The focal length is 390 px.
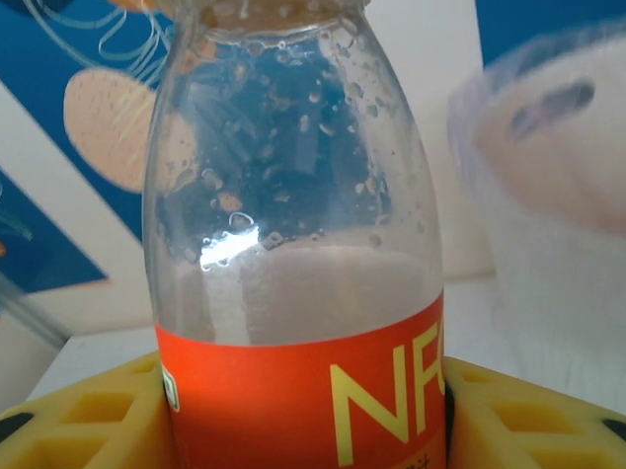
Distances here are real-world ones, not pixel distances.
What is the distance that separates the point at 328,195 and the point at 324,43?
0.030 metres

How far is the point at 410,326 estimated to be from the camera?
0.065m

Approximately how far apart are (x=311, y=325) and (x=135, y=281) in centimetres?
72.5

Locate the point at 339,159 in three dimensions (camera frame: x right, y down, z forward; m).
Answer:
(0.005, -0.014, 0.071)

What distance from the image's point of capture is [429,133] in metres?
0.433

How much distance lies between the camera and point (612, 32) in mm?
343

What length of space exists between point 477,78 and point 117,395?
0.418m

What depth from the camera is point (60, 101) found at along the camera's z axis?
0.479m

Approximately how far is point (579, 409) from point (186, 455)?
2.72 inches

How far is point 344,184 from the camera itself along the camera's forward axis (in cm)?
7.1

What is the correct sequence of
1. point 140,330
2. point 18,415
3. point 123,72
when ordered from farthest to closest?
point 140,330, point 123,72, point 18,415

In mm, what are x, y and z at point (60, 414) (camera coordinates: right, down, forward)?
(-42, 30, 63)

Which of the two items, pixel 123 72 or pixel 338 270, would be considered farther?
pixel 123 72

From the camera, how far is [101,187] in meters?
0.565

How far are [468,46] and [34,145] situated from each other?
0.566 meters

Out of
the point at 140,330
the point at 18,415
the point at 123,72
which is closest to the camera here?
the point at 18,415

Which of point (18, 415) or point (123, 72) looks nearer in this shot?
point (18, 415)

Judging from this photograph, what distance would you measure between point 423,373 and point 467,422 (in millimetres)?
13

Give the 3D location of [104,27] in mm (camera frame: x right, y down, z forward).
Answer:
(-224, -222, 410)

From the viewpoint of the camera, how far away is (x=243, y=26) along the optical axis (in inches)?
2.85

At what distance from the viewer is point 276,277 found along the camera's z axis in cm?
6.4

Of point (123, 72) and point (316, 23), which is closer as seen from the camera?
point (316, 23)

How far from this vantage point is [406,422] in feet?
0.209
